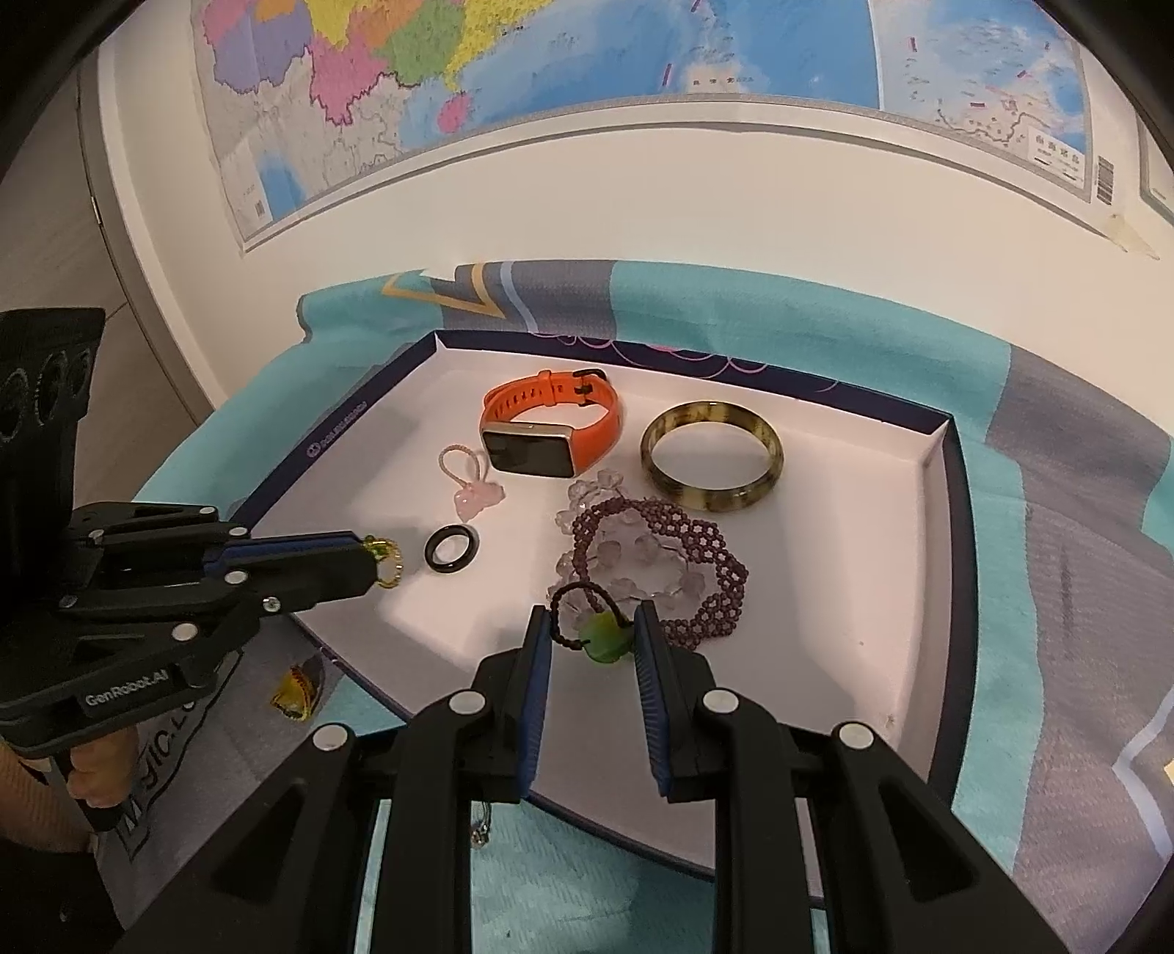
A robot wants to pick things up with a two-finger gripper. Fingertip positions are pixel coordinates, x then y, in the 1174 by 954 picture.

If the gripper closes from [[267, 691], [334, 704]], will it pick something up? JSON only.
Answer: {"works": true}

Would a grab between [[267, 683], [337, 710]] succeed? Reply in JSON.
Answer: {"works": true}

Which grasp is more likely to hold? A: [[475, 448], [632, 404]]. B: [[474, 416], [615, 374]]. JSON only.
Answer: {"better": "A", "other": "slips"}

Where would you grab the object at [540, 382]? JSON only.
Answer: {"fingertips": [[467, 451], [639, 404]]}

